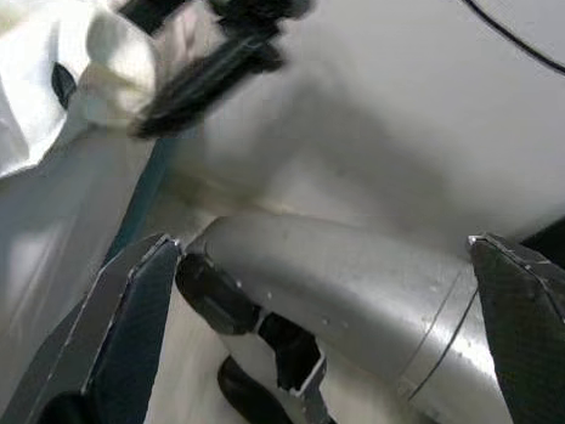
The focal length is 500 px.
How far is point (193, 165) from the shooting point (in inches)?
31.77

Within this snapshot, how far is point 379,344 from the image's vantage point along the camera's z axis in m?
0.311

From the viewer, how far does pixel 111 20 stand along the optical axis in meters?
0.227

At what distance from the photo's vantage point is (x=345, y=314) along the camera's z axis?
32.0 centimetres

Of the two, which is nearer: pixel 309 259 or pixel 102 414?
pixel 102 414

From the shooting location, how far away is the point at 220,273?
392 millimetres

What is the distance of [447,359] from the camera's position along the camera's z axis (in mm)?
289

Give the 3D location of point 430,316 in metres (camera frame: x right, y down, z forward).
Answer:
(0.087, 0.062, 0.294)

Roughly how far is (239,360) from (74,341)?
423 mm

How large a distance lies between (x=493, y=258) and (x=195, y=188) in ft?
2.546

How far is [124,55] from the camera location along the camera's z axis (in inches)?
9.80

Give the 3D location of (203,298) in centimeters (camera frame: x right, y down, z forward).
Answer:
(-6.3, 6.9, 39.8)

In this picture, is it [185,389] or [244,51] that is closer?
[244,51]

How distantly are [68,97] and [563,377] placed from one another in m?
0.200

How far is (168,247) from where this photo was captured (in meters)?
0.101

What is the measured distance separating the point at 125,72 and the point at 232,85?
65mm

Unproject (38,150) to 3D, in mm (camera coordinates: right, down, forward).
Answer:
(-98, -25, 198)

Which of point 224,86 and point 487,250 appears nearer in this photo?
point 487,250

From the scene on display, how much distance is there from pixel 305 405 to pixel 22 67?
376 millimetres

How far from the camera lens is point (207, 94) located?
226 millimetres

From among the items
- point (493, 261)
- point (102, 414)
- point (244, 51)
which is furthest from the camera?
point (244, 51)

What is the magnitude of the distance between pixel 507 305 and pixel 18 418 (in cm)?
8.3

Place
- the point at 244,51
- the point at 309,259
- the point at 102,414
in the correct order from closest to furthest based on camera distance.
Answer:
1. the point at 102,414
2. the point at 244,51
3. the point at 309,259
